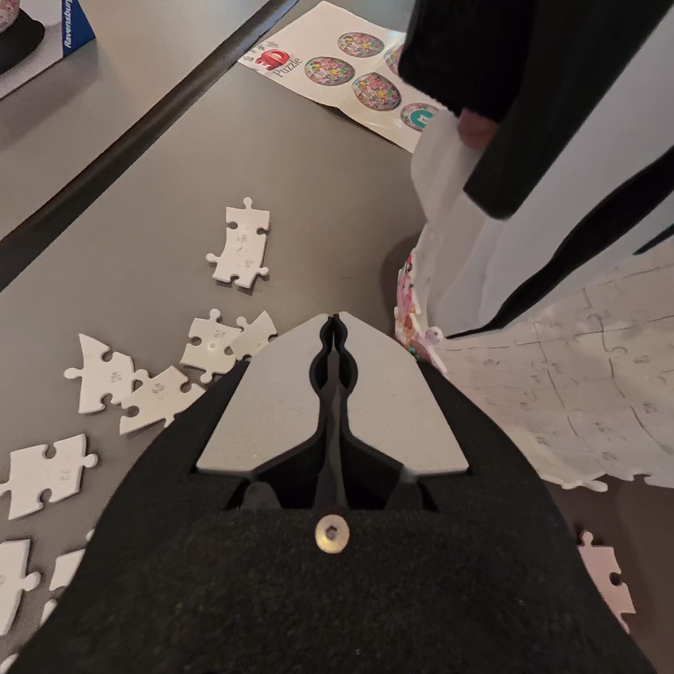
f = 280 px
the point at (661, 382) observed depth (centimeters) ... 12.6
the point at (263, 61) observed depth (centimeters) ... 25.4
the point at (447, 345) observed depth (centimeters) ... 16.6
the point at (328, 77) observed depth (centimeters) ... 25.6
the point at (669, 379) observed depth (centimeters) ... 12.4
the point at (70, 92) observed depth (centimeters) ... 21.3
